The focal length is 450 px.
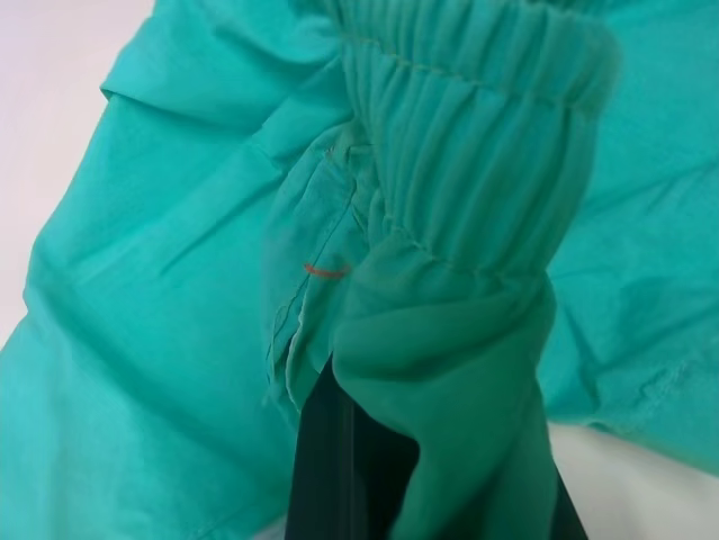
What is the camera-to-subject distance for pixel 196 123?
0.445ft

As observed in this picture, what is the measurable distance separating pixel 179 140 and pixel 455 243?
0.110m

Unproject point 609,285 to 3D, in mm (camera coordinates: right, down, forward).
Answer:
(72, 4, 127)

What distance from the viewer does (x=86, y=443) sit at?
0.135 metres

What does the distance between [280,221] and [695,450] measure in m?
0.129

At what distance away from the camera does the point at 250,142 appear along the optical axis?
0.132 m

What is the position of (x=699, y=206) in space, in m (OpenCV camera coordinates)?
(0.095, -0.018, 0.122)

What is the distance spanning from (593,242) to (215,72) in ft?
0.394

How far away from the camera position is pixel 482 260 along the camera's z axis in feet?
0.203

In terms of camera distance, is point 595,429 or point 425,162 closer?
point 425,162

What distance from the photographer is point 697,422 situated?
0.118 meters

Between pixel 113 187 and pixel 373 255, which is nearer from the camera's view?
pixel 373 255

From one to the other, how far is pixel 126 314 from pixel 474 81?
127mm

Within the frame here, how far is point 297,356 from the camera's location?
0.357 ft

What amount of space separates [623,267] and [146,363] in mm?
146

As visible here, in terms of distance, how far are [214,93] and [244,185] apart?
2.8 cm

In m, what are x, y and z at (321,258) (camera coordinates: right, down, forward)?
(-0.009, -0.003, 0.109)

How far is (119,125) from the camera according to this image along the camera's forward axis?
0.141 meters

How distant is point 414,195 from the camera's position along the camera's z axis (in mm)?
64

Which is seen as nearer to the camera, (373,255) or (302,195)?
(373,255)

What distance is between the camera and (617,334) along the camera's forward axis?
0.125m
